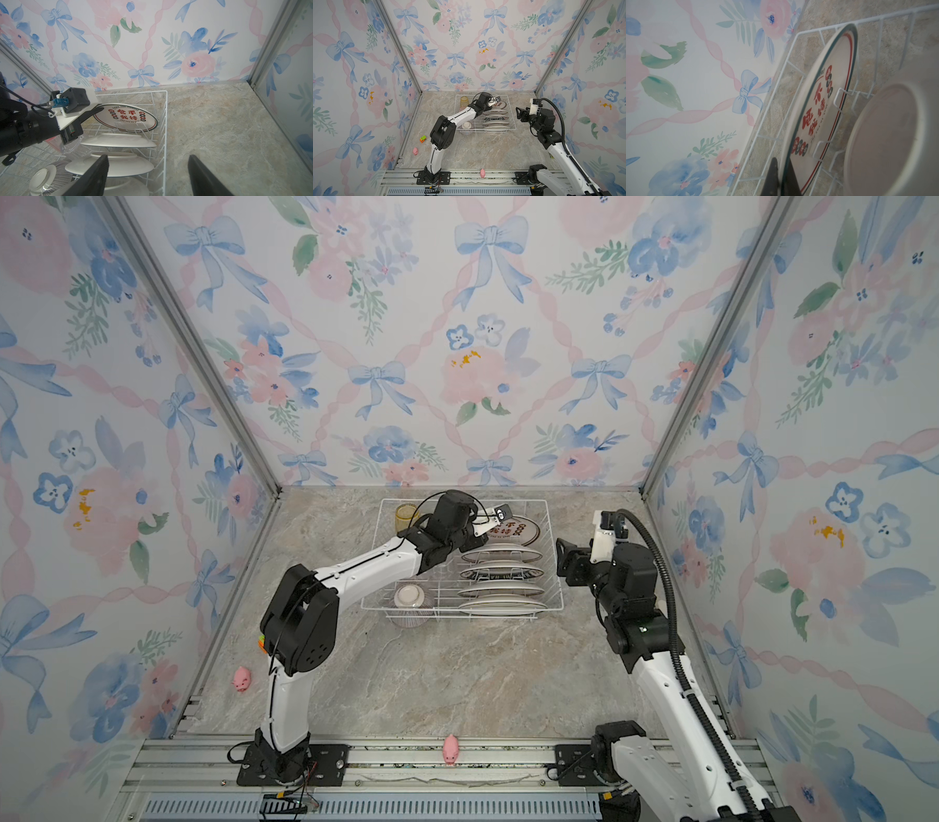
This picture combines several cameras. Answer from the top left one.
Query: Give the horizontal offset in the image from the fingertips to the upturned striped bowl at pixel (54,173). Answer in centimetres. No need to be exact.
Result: 26 cm left.
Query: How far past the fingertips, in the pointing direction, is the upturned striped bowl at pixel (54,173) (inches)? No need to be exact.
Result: 5 in.
